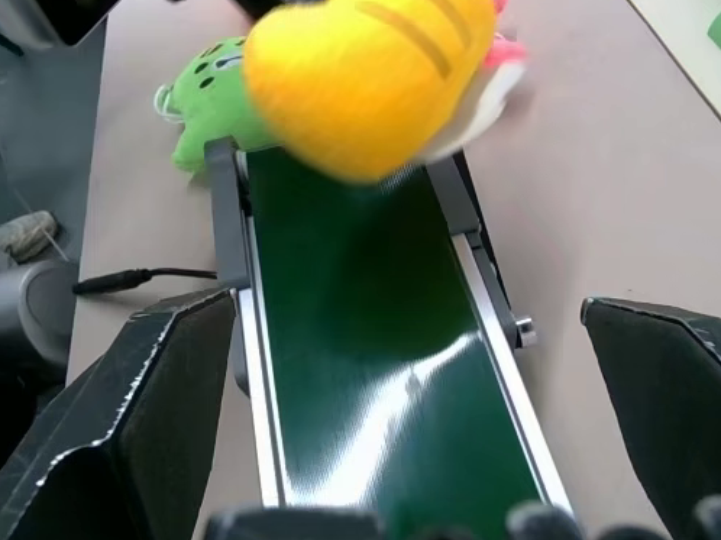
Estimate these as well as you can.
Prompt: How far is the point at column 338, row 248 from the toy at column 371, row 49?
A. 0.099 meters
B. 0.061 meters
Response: A

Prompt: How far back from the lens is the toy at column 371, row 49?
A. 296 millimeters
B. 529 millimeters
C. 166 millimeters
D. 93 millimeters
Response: C

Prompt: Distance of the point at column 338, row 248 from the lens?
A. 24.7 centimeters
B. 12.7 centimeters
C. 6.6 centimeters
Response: A

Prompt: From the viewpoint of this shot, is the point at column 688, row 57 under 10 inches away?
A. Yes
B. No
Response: B

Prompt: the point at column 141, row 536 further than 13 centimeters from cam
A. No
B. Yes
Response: A

